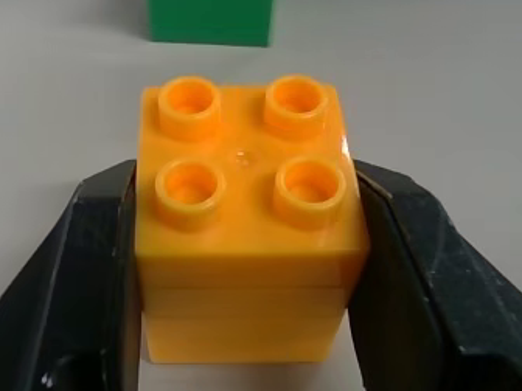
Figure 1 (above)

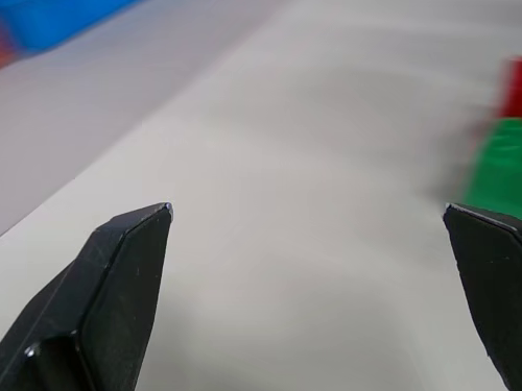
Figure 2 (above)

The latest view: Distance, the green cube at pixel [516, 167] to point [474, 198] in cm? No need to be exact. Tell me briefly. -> Roughly 2 centimetres.
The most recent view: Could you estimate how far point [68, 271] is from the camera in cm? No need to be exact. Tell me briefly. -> 7 centimetres.
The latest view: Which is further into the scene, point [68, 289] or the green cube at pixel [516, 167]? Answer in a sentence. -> That's the green cube at pixel [516, 167].
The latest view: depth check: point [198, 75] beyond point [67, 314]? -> Yes.
